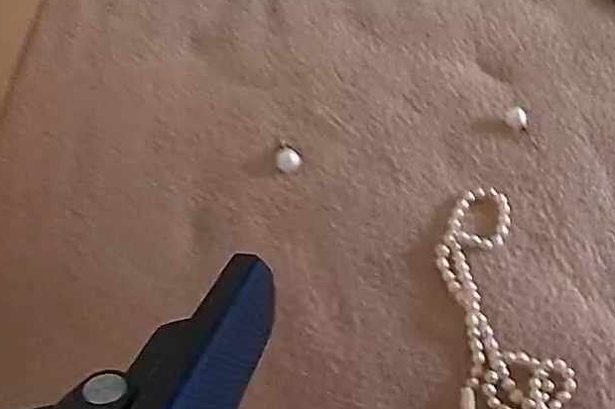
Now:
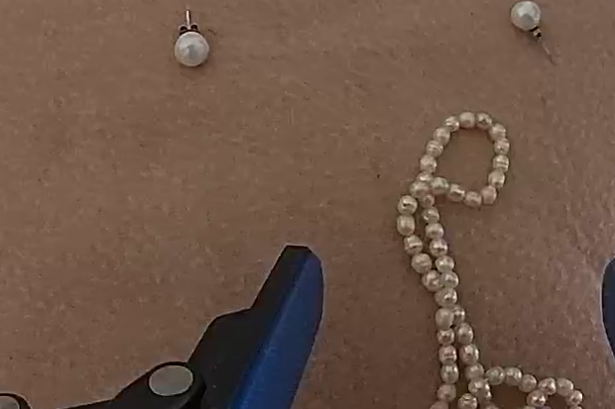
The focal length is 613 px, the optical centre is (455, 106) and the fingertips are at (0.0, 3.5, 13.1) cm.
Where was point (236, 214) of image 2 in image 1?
[330, 265]
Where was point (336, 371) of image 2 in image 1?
[400, 361]
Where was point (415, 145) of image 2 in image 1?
[445, 212]
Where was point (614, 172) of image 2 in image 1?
[587, 220]
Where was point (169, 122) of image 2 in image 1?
[276, 209]
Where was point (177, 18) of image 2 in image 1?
[273, 140]
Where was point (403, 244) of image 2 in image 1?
[441, 276]
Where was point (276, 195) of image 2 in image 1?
[355, 252]
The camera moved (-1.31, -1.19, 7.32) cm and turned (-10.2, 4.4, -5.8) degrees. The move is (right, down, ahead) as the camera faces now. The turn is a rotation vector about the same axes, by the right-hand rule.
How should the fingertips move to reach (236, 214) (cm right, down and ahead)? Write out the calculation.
Same point in image 1: (330, 265)
Lens distortion: large, but it mostly cancels out here
Corrected for the turn = (330, 265) rotated by (10.2, -4.4, 5.8) degrees = (274, 139)
Disparity in y = 139 - 214 = -75 px
Pixels from centre = 139 - 106 = 33 px
Depth = (focal length * move down - pixels from centre * move ahead) / disparity = (613 * (-1.19) - 33 * 7.32) / (-75) = (-729.47 - 241.56) / (-75) = -971.03 / (-75) = 12.9 cm
Right of the camera ~ -4.9 cm
Down from the camera ~ 2.4 cm
Offset = (right, down, depth) - fingertips = (-4.9, 2.4, 12.9) - (0.0, 3.5, 13.1) = (-4.9, -1.1, -0.2) cm
Is that point where the fingertips would close? maybe
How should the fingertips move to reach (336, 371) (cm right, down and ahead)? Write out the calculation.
Same point in image 1: (400, 361)
Lens distortion: large, but it mostly cancels out here
Corrected for the turn = (400, 361) rotated by (10.2, -4.4, 5.8) degrees = (337, 234)
Disparity in y = 234 - 371 = -137 px
Pixels from centre = 234 - 106 = 128 px
Depth = (focal length * move down - pixels from centre * move ahead) / disparity = (613 * (-1.19) - 128 * 7.32) / (-137) = (-729.47 - 936.96) / (-137) = -1666.43 / (-137) = 12.2 cm
Right of the camera ~ -2.6 cm
Down from the camera ~ 5.8 cm
Offset = (right, down, depth) - fingertips = (-2.6, 5.8, 12.2) - (0.0, 3.5, 13.1) = (-2.6, 2.3, -0.9) cm
Is that point where the fingertips would close? no
